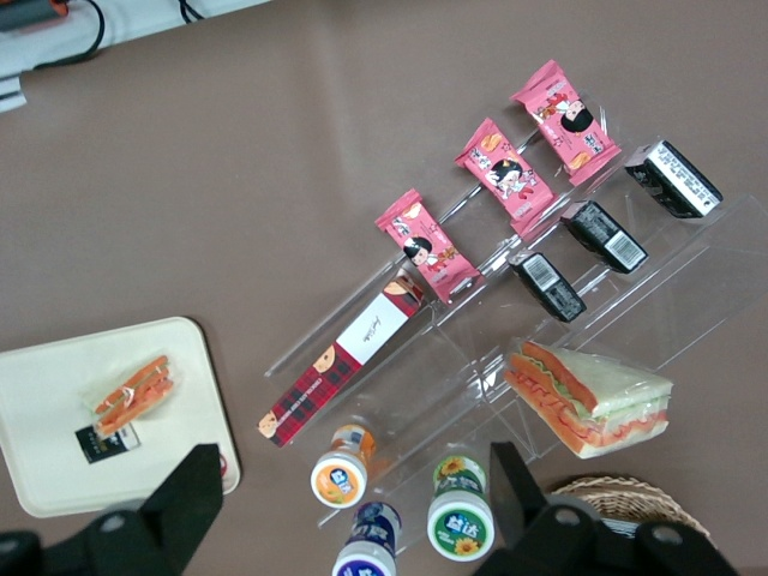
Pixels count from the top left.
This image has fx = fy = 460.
A ruler laid along the sandwich at (x=604, y=407) would read about 142 millimeters.
The distance from the camera to the sandwich at (x=604, y=407) is 328 millimeters.
